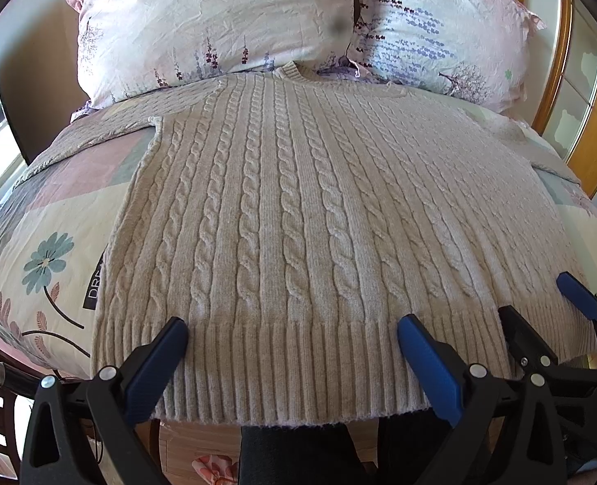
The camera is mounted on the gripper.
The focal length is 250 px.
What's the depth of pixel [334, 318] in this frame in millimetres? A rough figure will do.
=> 107
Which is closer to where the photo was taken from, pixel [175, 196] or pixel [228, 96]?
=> pixel [175, 196]
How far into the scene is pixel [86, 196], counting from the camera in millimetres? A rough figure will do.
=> 166
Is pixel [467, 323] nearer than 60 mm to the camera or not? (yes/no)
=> No
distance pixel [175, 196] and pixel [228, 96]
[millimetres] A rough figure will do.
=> 196
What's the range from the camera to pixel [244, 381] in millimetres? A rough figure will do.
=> 89
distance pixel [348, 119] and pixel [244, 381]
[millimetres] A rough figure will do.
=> 254
